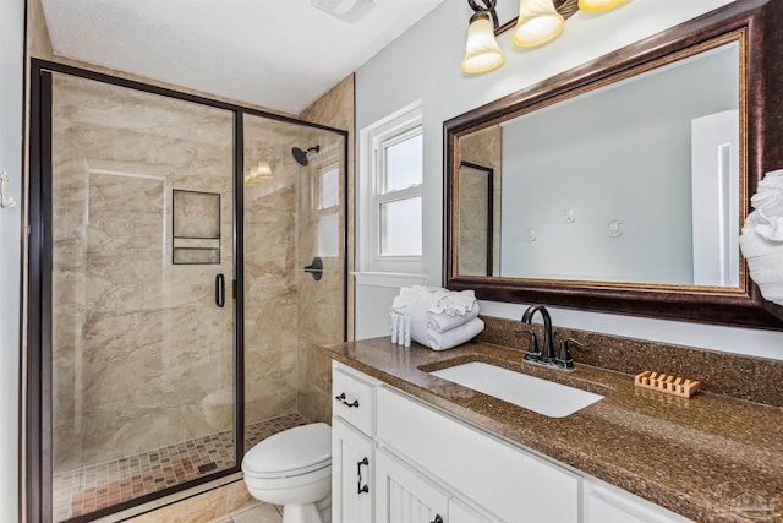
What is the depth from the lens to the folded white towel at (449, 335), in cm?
141.6
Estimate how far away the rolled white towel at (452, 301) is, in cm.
142.8
